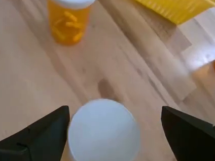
Q1. what's the in-plane offset to the basket near [175, 5] from the tool tip's line
(Unit: millimeters)
A1. 82 millimeters right, then 76 millimeters up

Q2. what's the forward distance to the basket near [175, 5] from the fingertips along the gripper's axis
(Unit: millimeters)
A2. approx. 133 millimeters

